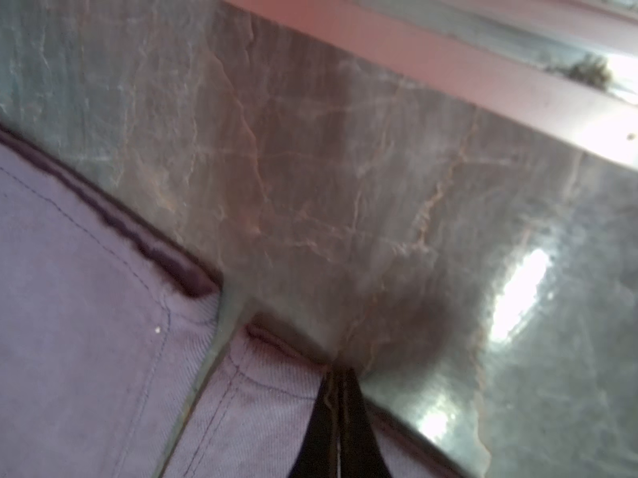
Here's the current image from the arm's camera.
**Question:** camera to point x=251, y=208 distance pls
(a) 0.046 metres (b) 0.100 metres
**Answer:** (b)

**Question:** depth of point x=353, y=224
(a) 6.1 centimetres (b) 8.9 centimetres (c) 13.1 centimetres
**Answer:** (b)

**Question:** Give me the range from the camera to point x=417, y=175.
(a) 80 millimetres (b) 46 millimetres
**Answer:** (a)

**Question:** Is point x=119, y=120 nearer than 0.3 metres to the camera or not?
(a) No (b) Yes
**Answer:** (b)

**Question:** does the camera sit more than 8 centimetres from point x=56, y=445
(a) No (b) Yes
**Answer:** (b)

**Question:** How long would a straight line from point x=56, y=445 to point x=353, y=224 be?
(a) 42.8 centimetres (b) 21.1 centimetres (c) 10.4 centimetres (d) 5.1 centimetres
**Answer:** (b)

